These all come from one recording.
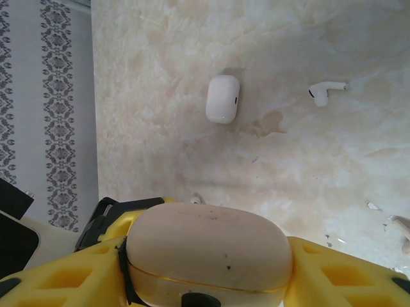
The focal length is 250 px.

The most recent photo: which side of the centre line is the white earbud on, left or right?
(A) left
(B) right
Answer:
B
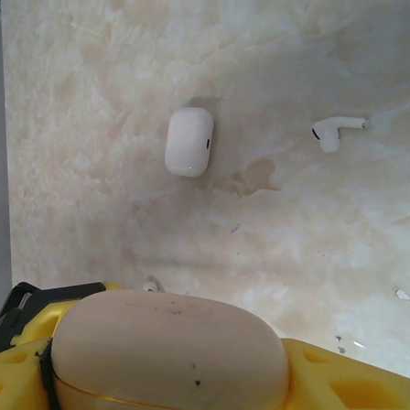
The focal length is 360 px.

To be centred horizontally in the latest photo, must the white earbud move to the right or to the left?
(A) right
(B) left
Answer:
B
